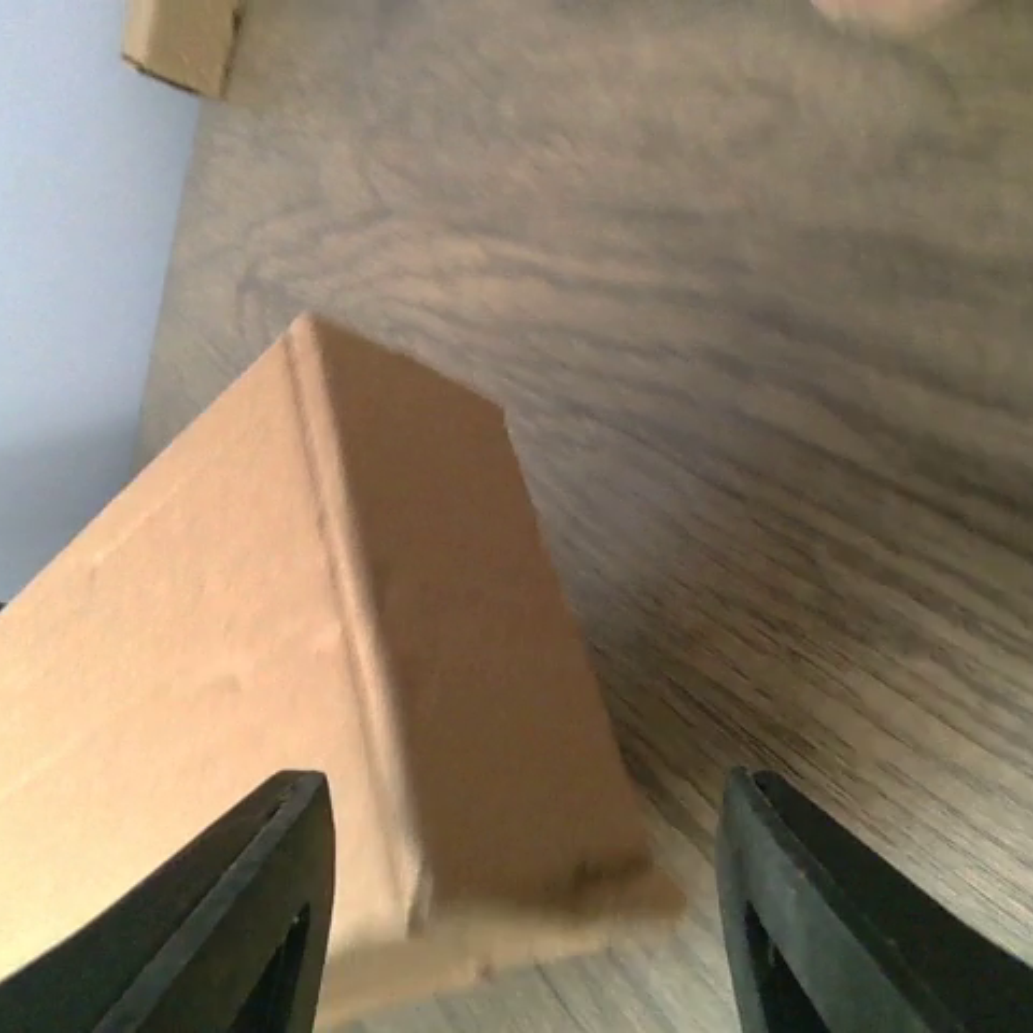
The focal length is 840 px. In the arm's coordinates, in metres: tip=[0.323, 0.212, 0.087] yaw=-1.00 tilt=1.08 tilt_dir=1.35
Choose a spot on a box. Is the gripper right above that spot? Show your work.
Box: at (317, 590)
Where the gripper would land: (874, 791)
Error right in the image: about -0.029 m
Error up in the image: about 0.029 m
Image right, in the arm's axes = (cos(yaw), sin(yaw)) = (cos(-1.00), sin(-1.00)) = (0.540, -0.841)
Image up, in the arm's axes = (-sin(yaw), cos(yaw)) = (0.841, 0.540)
Move = error right * image right + error up * image up = -0.029 * (0.540, -0.841) + 0.029 * (0.841, 0.540) = (0.009, 0.040) m
Target = tip + move = (0.323, 0.212) + (0.009, 0.040) = (0.332, 0.252) m
Length of the move = sqrt(0.009^2 + 0.040^2) = 0.041 m
Lined up (within 0.02 m)? 0.041 >= 0.02, so no
